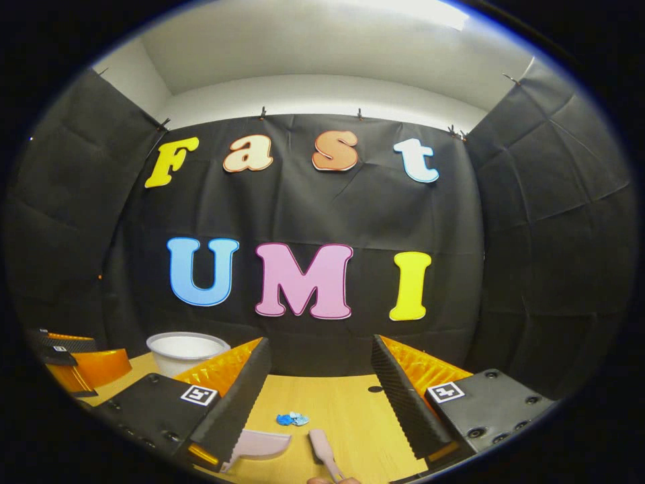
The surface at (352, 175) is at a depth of 88.1 centimetres.
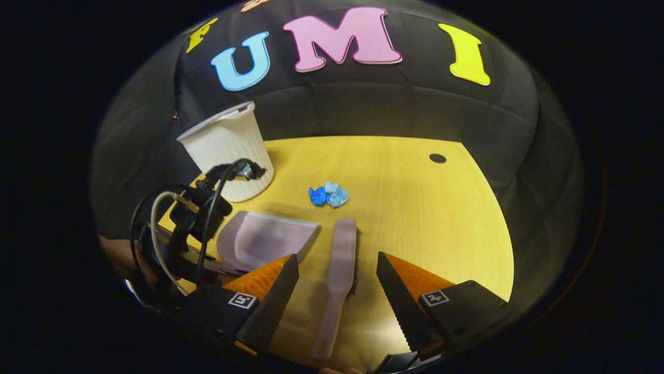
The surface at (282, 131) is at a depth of 59.6 centimetres.
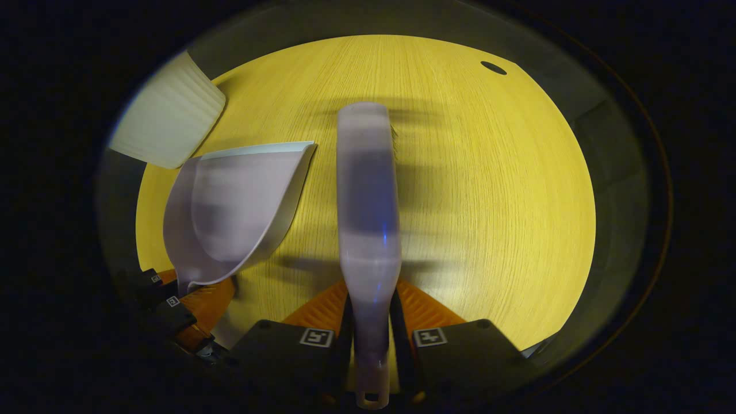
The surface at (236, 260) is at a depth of 16.8 centimetres.
